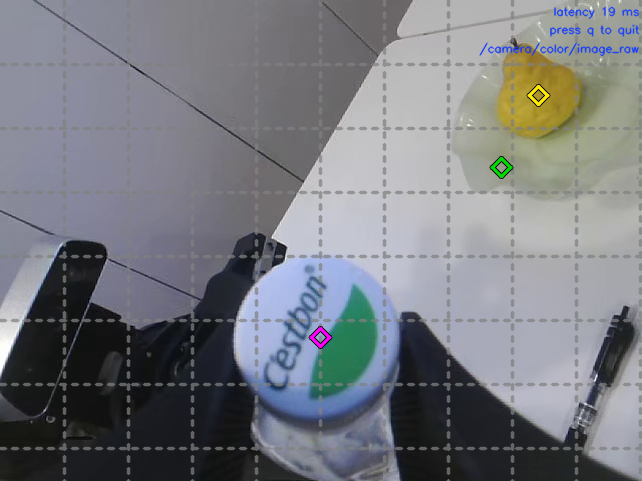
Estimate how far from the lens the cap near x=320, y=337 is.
around 93 millimeters
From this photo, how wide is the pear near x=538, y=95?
around 71 millimeters
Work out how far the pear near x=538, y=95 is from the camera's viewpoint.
around 456 millimeters
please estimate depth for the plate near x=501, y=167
around 480 millimeters
